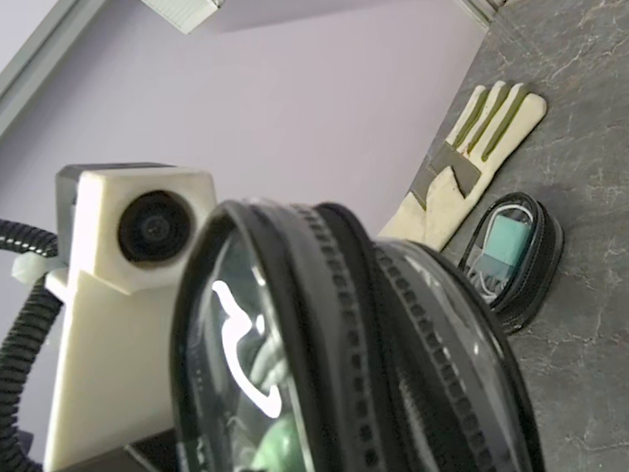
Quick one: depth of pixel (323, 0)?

Approx. 70 centimeters.

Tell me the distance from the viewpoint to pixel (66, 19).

Approx. 60 centimeters.

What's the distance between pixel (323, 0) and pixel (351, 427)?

Approx. 68 centimeters.

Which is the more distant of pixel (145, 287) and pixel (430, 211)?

Pixel (430, 211).

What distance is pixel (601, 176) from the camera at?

Approx. 40 centimeters.

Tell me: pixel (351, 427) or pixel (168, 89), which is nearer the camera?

Pixel (351, 427).

